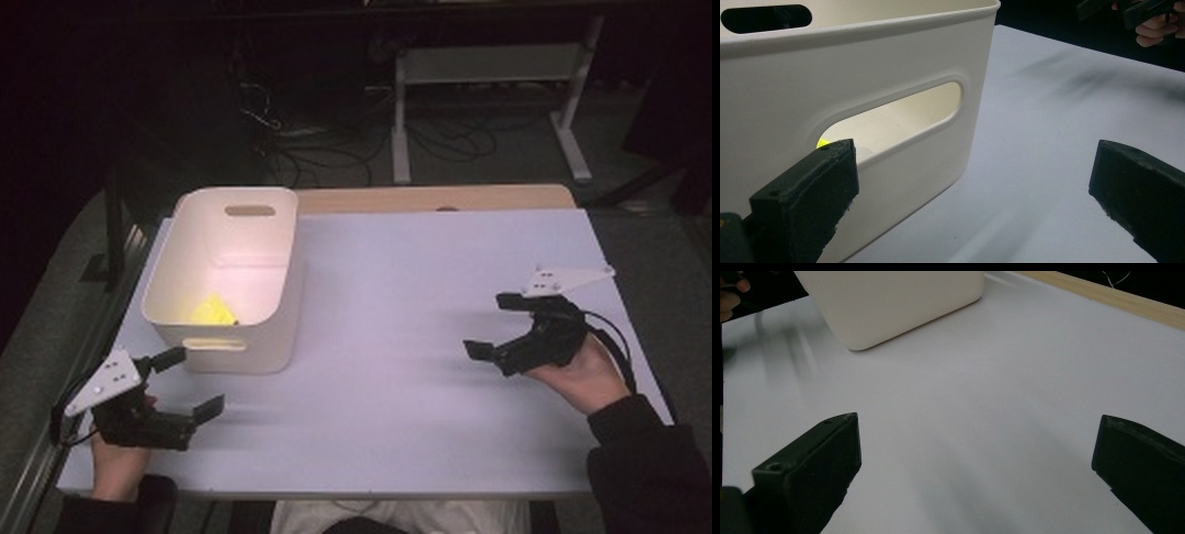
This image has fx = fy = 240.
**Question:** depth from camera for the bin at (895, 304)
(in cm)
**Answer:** 31.1

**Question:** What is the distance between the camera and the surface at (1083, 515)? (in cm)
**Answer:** 16.7

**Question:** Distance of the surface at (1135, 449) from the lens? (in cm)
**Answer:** 7.1

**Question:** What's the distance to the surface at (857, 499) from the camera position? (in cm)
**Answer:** 19.6

